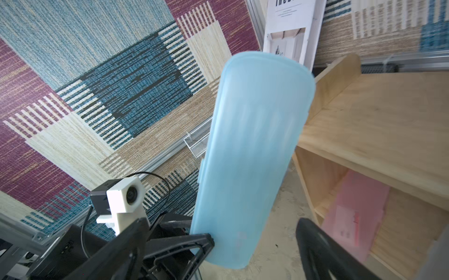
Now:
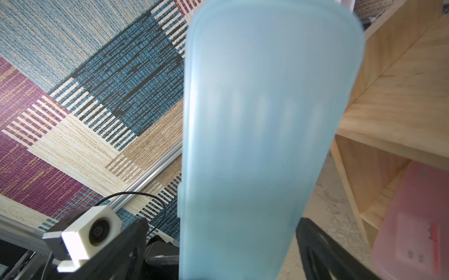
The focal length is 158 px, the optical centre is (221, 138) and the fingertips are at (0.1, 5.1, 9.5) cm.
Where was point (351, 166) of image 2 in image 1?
[306, 169]
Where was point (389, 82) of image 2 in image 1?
[326, 113]
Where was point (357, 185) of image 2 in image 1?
[311, 185]
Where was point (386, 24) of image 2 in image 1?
[326, 76]
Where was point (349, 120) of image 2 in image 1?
[302, 135]
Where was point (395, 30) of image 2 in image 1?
[331, 81]
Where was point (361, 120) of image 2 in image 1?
[308, 136]
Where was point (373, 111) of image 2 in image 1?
[316, 131]
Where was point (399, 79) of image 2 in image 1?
[332, 112]
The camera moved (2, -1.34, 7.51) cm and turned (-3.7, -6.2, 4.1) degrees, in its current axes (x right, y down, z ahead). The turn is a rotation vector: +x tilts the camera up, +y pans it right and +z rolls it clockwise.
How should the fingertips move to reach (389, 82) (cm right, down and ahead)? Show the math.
Same point in image 1: (326, 113)
Lens distortion: small
Corrected for the turn = (326, 113) rotated by (3.7, 6.2, -4.1) degrees = (352, 91)
Disparity in x = 352 - 389 = -37 px
Pixels from centre = 352 - 221 = 131 px
Depth = (focal length × move right - pixels from centre × move ahead) / disparity = (158 × 2 - 131 × 7.51) / (-37) = (316 - 983.81) / (-37) = -667.81 / (-37) = 18.0 cm
Right of the camera ≈ 19.2 cm
Down from the camera ≈ -6.0 cm
Offset = (right, down, depth) - fingertips = (19.2, -6.0, 18.0) - (0.1, 5.1, 9.5) = (19.1, -11.1, 8.5) cm
Would closing now pinch that exact spot? no
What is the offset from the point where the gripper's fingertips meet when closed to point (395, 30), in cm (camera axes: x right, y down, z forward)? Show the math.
Same point in image 1: (331, 81)
Lens distortion: small
Corrected for the turn = (331, 81) rotated by (3.7, 6.2, -4.1) degrees = (357, 54)
Disparity in x = 357 - 395 = -38 px
Pixels from centre = 357 - 221 = 136 px
Depth = (focal length × move right - pixels from centre × move ahead) / disparity = (158 × 2 - 136 × 7.51) / (-38) = (316 - 1021.36) / (-38) = -705.36 / (-38) = 18.6 cm
Right of the camera ≈ 20.6 cm
Down from the camera ≈ -12.0 cm
Offset = (right, down, depth) - fingertips = (20.6, -12.0, 18.6) - (0.1, 5.1, 9.5) = (20.5, -17.1, 9.1) cm
Would closing now pinch that exact spot? no
